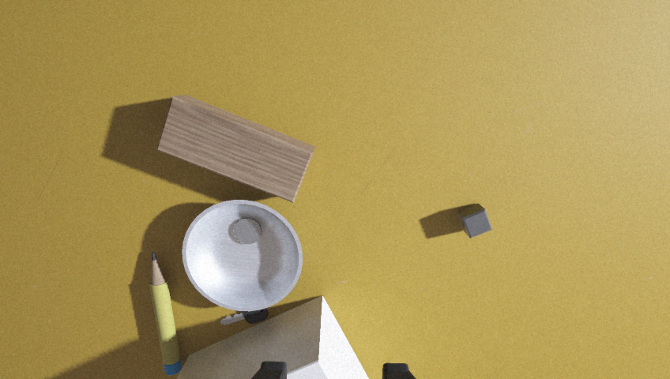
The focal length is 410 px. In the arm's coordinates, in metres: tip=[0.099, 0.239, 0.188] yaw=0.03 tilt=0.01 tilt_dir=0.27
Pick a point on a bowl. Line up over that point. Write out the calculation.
Bowl: at (240, 263)
Going straight down, the gripper lands at: (335, 202)
Error right in the picture ≈ -0.078 m
Error up in the picture ≈ -0.052 m
Picture right, in the arm's axes = (cos(yaw), sin(yaw)) = (cos(0.03), sin(0.03)) = (1.000, 0.030)
Picture up, in the arm's axes = (-sin(yaw), cos(yaw)) = (-0.030, 1.000)
Move = error right × picture right + error up × picture up = -0.078 × (1.000, 0.030) + (-0.052) × (-0.030, 1.000) = (-0.076, -0.054) m
Goal = tip + move = (0.099, 0.239) + (-0.076, -0.054) = (0.023, 0.185) m
Distance to move = √((-0.076)² + (-0.054)²) = 0.093 m
Already lined up (within 0.02 m)? 0.093 ≥ 0.02, so no
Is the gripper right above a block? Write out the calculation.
Block: at (235, 147)
Going straight down, the gripper lands at: (335, 202)
Error right in the picture ≈ -0.071 m
Error up in the picture ≈ 0.049 m
Picture right, in the arm's axes = (cos(yaw), sin(yaw)) = (cos(0.03), sin(0.03)) = (1.000, 0.030)
Picture up, in the arm's axes = (-sin(yaw), cos(yaw)) = (-0.030, 1.000)
Move = error right × picture right + error up × picture up = -0.071 × (1.000, 0.030) + 0.049 × (-0.030, 1.000) = (-0.072, 0.047) m
Goal = tip + move = (0.099, 0.239) + (-0.072, 0.047) = (0.027, 0.286) m
Distance to move = √((-0.072)² + 0.047²) = 0.086 m
Lined up (within 0.02 m)? 0.086 ≥ 0.02, so no
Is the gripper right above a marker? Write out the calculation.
Marker: at (164, 319)
Going straight down, the gripper lands at: (335, 202)
Error right in the picture ≈ -0.140 m
Error up in the picture ≈ -0.099 m
Picture right, in the arm's axes = (cos(yaw), sin(yaw)) = (cos(0.03), sin(0.03)) = (1.000, 0.030)
Picture up, in the arm's axes = (-sin(yaw), cos(yaw)) = (-0.030, 1.000)
Move = error right × picture right + error up × picture up = -0.140 × (1.000, 0.030) + (-0.099) × (-0.030, 1.000) = (-0.137, -0.103) m
Goal = tip + move = (0.099, 0.239) + (-0.137, -0.103) = (-0.038, 0.136) m
Distance to move = √((-0.137)² + (-0.103)²) = 0.171 m
Lined up (within 0.02 m)? 0.171 ≥ 0.02, so no
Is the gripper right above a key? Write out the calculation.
Key: at (246, 316)
Going straight down, the gripper lands at: (335, 202)
Error right in the picture ≈ -0.074 m
Error up in the picture ≈ -0.101 m
Picture right, in the arm's axes = (cos(yaw), sin(yaw)) = (cos(0.03), sin(0.03)) = (1.000, 0.030)
Picture up, in the arm's axes = (-sin(yaw), cos(yaw)) = (-0.030, 1.000)
Move = error right × picture right + error up × picture up = -0.074 × (1.000, 0.030) + (-0.101) × (-0.030, 1.000) = (-0.071, -0.103) m
Goal = tip + move = (0.099, 0.239) + (-0.071, -0.103) = (0.028, 0.136) m
Distance to move = √((-0.071)² + (-0.103)²) = 0.125 m
Lined up (within 0.02 m)? 0.125 ≥ 0.02, so no
